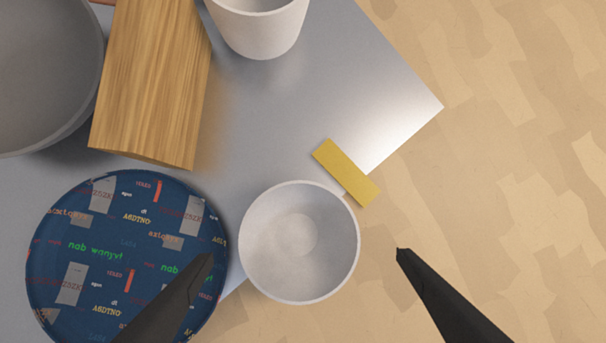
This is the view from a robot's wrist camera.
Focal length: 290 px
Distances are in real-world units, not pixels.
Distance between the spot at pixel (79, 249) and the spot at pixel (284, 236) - 15.2 cm
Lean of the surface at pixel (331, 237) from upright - 41 degrees
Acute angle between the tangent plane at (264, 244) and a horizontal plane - 49 degrees
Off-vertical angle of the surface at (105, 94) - 90 degrees
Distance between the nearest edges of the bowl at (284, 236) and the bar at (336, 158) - 2.6 cm
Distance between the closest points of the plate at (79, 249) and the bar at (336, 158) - 8.8 cm
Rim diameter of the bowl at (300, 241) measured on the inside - 7.9 cm
